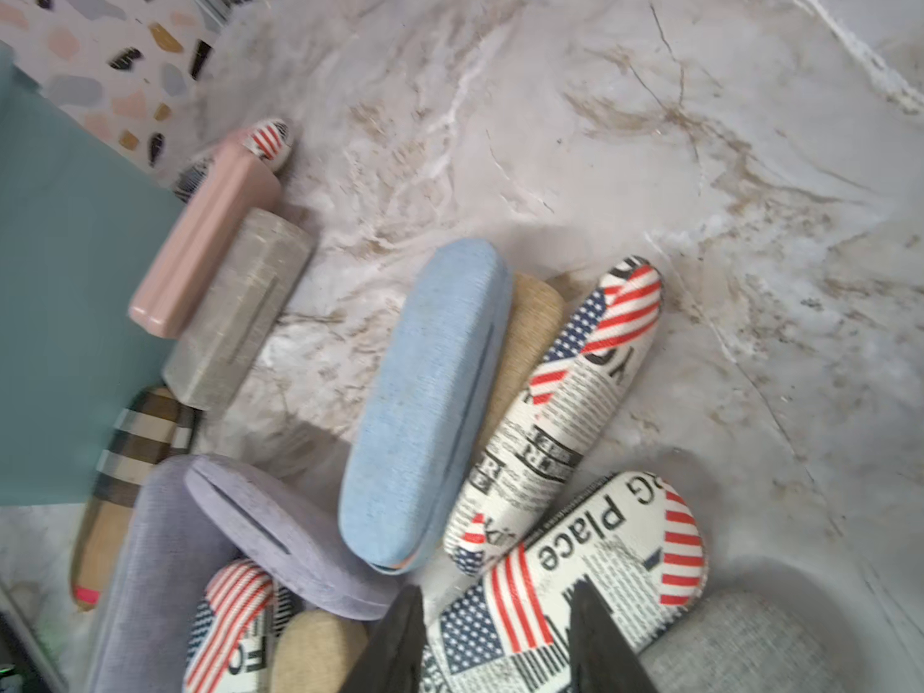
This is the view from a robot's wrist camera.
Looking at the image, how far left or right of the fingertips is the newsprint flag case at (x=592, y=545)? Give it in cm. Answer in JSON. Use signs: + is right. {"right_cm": 4.0}
